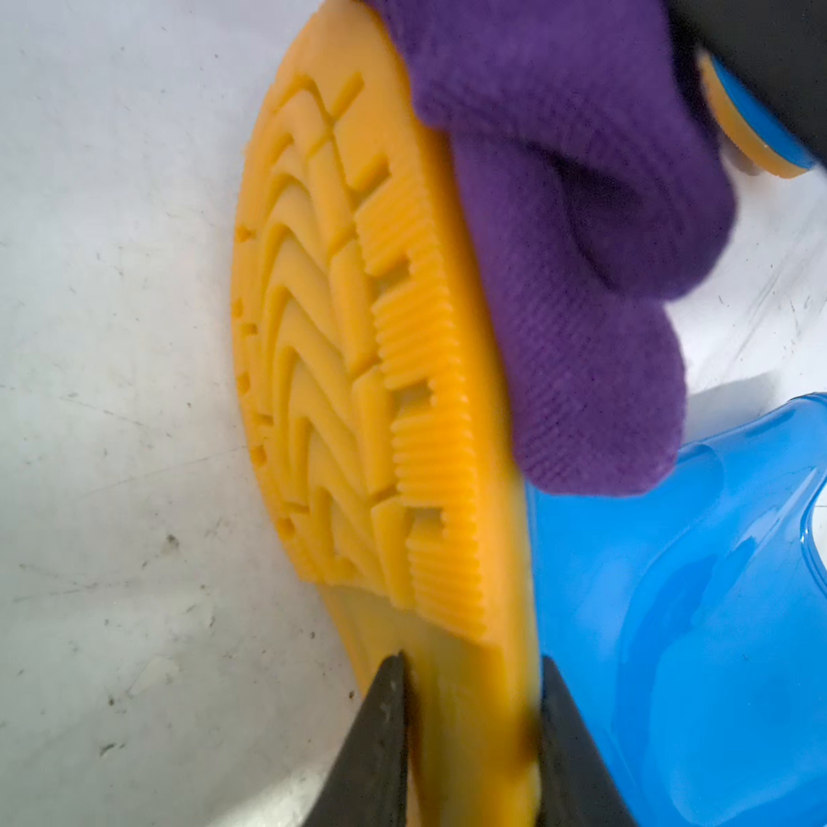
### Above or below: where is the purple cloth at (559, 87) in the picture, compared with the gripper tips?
above

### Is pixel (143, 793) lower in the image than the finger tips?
yes

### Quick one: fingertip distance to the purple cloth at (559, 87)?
about 9.6 centimetres

